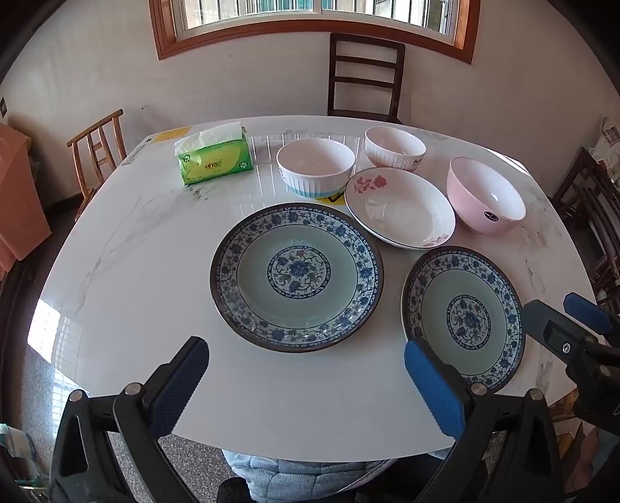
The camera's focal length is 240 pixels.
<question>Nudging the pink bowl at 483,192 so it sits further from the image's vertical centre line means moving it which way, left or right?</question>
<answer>right</answer>
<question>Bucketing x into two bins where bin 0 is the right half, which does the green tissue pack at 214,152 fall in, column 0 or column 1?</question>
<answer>column 1</answer>
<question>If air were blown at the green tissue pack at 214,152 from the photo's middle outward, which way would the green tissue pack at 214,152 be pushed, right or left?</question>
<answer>left</answer>
